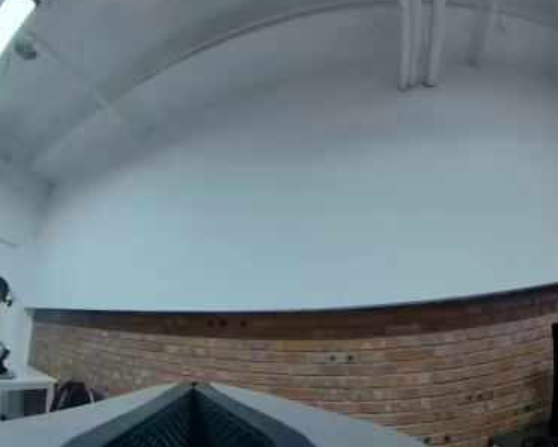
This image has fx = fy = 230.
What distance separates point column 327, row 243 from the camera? Relative to the camera, point column 327, row 243 sits at a depth of 3.8ft.
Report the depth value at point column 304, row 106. The range from the camera to point column 304, row 106 is 5.4ft.
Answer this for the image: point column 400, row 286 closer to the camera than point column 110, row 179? yes
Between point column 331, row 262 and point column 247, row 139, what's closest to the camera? Of point column 331, row 262 and point column 247, row 139, nearest the camera position is point column 331, row 262.
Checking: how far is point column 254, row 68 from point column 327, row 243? The direct distance between point column 254, row 68 and point column 327, row 243 works out to 4.8ft.
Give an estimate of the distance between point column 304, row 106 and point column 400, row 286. In the real scene, point column 304, row 106 and point column 400, row 286 are separated by 4.3ft, point to point.
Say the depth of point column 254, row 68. The depth of point column 254, row 68 is 5.6ft.
